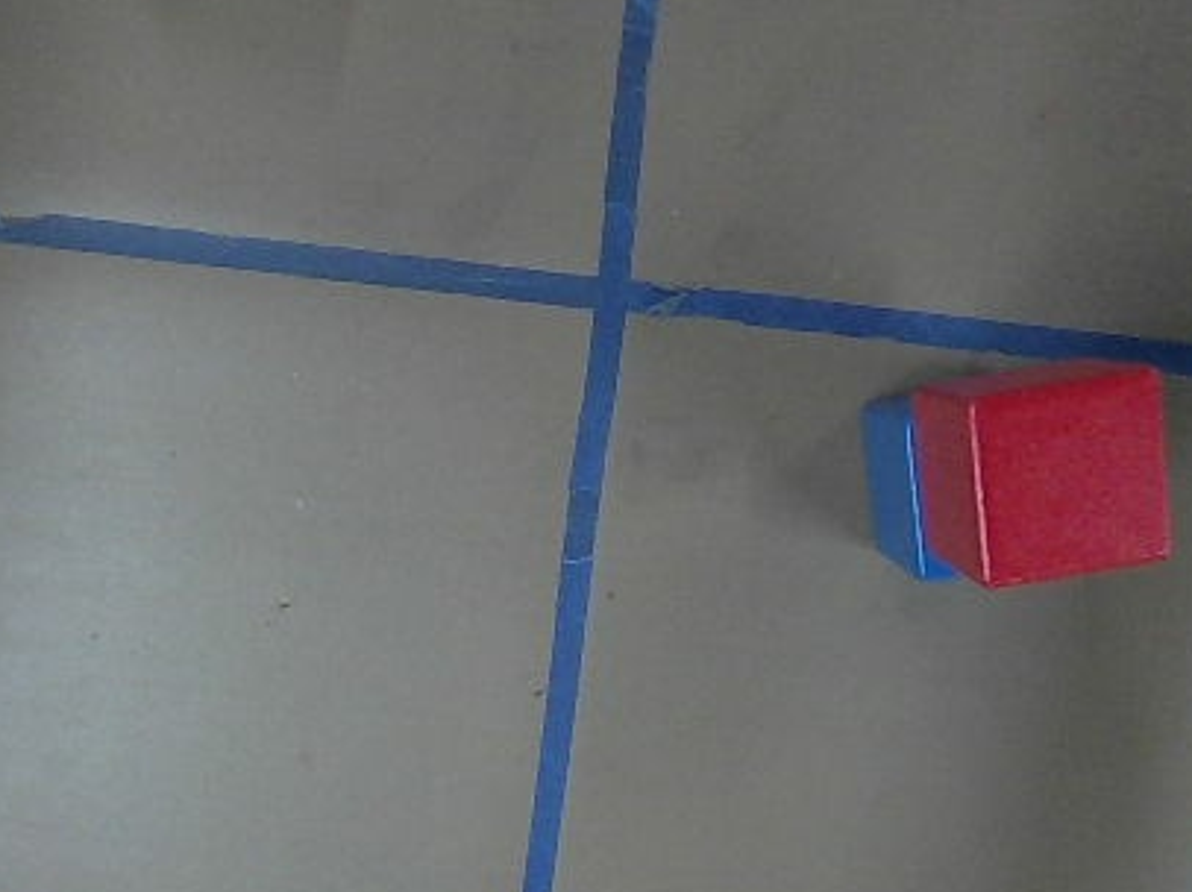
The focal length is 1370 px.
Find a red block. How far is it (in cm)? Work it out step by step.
Position in the image: (1040, 456)
Edges: (923, 486), (1163, 460)
Size in the image = √((1163 − 923)² + (486 − 460)²) = 241 px
Physical size ≈ 6.0 cm
Depth = focal length × physical size / size in the image = 1370 × 6.0 / 241 = 34.1 cm
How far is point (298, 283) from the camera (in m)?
0.421
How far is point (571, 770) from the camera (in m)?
0.459
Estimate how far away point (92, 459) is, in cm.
43.2
